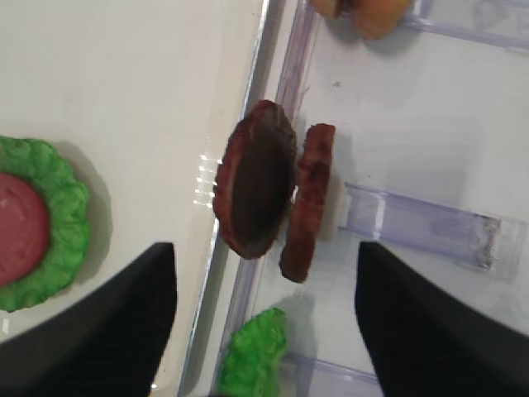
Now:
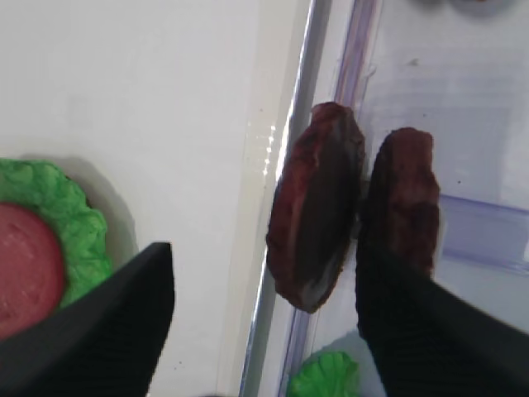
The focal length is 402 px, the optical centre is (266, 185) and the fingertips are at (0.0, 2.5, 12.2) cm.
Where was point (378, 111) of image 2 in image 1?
[310, 118]
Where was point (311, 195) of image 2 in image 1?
[246, 157]
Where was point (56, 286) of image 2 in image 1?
[40, 245]
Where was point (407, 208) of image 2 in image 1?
[309, 164]
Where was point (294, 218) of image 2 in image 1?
[232, 169]
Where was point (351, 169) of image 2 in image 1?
[285, 155]
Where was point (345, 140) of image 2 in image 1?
[277, 129]
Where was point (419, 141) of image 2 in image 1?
[324, 129]
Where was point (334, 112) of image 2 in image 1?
[266, 105]
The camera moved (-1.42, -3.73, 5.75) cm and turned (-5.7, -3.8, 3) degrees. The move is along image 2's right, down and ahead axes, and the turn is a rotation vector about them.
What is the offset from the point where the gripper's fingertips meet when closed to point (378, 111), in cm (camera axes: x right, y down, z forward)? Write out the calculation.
In image 1: (310, 118)
Lens distortion: small
With the camera's turn undone = (310, 118) rotated by (5.7, 3.8, -3) degrees = (334, 72)
Shift in x = 334 - 378 = -44 px
Pixels from centre = 334 - 266 = 68 px
Depth = (focal length * move right - pixels from centre * move ahead) / shift = (402 * (-1.42) - 68 * 5.75) / (-44) = (-570.84 - 391) / (-44) = -961.84 / (-44) = 21.9 cm
Right of the camera = (x - centre x) * depth / focal length = (378 - 266) * 21.9 / 402 = 6.1 cm
Down from the camera = (y - centre y) * depth / focal length = (111 - 185) * 21.9 / 402 = -4.0 cm
Offset = (right, down, depth) - fingertips = (6.1, -4.0, 21.9) - (0.0, 2.5, 12.2) = (6.1, -6.5, 9.7) cm
Between the fingers? no
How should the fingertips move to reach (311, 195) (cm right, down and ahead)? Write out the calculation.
In image 1: (246, 157)
Lens distortion: small
With the camera's turn undone = (246, 157) rotated by (5.7, 3.8, -3) degrees = (270, 117)
Shift in y = 117 - 195 = -78 px
Pixels from centre = 117 - 185 = -68 px
Depth = (focal length * move down - pixels from centre * move ahead) / shift = (402 * (-3.73) - (-68) * 5.75) / (-78) = (-1499.46 - (-391)) / (-78) = -1108.46 / (-78) = 14.2 cm
Right of the camera = (x - centre x) * depth / focal length = (311 - 266) * 14.2 / 402 = 1.6 cm
Down from the camera = (y - centre y) * depth / focal length = (195 - 185) * 14.2 / 402 = 0.4 cm
Offset = (right, down, depth) - fingertips = (1.6, 0.4, 14.2) - (0.0, 2.5, 12.2) = (1.6, -2.1, 2.0) cm
Between the fingers? no
